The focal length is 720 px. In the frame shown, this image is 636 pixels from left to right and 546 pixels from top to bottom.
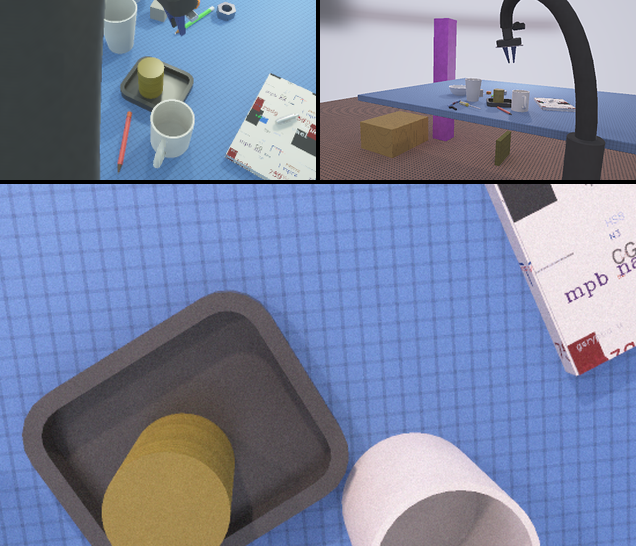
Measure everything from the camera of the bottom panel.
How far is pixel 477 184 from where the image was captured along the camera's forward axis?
13.00 inches

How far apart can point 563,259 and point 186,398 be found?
183mm

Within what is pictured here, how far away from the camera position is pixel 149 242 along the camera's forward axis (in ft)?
1.055

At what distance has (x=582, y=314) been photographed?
0.330m

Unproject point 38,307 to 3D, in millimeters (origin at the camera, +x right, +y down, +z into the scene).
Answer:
(-123, -25, 321)

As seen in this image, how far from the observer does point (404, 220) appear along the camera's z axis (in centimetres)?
33.0

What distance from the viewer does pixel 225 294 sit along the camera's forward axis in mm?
310

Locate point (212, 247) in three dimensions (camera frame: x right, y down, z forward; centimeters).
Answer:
(-4.7, -5.2, 32.4)

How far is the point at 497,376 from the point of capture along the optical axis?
34.5cm

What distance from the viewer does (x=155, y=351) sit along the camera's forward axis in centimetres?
32.6

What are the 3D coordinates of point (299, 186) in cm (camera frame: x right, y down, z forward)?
(-0.8, -7.9, 32.4)

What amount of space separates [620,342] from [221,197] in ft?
0.640

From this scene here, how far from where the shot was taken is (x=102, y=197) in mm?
317

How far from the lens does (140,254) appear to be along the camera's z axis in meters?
0.322
